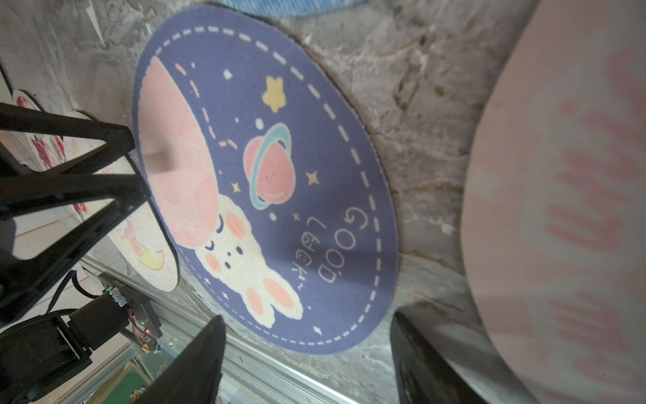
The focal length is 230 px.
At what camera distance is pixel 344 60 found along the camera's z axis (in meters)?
0.067

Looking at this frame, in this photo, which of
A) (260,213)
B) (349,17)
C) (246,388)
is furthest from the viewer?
(246,388)

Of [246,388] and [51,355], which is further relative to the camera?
[51,355]

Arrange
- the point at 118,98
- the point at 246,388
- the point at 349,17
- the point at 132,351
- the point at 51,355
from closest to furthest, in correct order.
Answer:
the point at 349,17, the point at 118,98, the point at 246,388, the point at 51,355, the point at 132,351

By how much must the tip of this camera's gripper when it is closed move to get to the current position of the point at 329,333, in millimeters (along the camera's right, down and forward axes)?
(9, 17, 27)

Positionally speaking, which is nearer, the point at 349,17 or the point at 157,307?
the point at 349,17

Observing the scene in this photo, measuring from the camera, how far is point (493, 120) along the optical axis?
0.054m

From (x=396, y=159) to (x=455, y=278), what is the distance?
4.2cm

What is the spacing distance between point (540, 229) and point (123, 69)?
0.648 feet

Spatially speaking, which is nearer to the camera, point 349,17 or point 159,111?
point 349,17

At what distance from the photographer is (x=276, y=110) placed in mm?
86

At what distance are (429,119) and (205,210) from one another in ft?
0.426

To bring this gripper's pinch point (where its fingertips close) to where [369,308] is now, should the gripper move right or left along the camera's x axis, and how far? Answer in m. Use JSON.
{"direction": "right", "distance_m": 0.025}

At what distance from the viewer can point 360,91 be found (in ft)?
0.222

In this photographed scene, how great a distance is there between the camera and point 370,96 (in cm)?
6.7

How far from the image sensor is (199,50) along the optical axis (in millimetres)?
95

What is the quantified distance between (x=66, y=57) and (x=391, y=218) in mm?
244

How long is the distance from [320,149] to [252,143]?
1.33 inches

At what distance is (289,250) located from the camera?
0.113 m

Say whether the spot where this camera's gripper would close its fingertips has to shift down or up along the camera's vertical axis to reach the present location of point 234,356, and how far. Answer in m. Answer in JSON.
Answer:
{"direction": "down", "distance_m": 0.090}

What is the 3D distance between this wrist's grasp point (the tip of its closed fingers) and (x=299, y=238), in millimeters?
36

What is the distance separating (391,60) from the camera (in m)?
0.061

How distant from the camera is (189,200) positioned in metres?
0.147

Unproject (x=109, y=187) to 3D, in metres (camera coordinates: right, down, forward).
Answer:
(-0.108, -0.006, 0.120)

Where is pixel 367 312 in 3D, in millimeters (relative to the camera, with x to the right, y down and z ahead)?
(25, 47, 101)

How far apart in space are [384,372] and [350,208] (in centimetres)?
8.4

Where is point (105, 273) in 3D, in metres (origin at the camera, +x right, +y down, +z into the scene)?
(-0.369, 0.123, 0.404)
